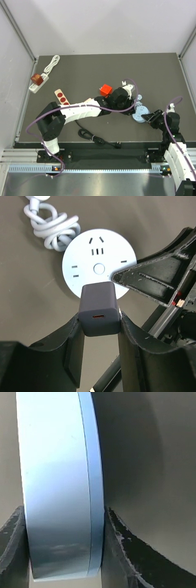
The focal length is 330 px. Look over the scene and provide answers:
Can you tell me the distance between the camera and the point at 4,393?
0.258 metres

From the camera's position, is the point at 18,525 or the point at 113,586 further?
the point at 18,525

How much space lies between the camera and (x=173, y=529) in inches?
6.33

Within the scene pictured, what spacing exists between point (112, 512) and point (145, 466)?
4.5cm

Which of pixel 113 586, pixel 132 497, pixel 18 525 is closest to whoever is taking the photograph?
pixel 113 586

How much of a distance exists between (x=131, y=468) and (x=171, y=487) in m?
0.025

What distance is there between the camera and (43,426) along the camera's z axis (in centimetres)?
11.1

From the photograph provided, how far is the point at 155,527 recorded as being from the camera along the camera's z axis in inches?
6.64

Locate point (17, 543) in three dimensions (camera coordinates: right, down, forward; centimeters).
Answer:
(-2.4, 1.6, 9.8)

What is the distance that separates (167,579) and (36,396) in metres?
0.076

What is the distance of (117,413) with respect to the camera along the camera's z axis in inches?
6.88

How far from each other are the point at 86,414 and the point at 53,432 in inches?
0.53

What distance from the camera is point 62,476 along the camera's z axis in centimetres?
11.0

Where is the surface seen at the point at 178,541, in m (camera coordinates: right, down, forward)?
(0.038, 0.024, 0.160)

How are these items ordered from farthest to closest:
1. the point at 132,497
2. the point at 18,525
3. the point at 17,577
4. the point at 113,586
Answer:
the point at 132,497, the point at 18,525, the point at 17,577, the point at 113,586

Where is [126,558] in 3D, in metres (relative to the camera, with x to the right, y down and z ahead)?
(0.007, 0.018, 0.090)

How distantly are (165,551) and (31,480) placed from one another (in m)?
0.086

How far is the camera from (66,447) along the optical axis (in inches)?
4.35

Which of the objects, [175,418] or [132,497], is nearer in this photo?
[175,418]

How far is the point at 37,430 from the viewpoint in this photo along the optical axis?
11.0cm

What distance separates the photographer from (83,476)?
4.38 inches

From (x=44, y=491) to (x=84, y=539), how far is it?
21 mm
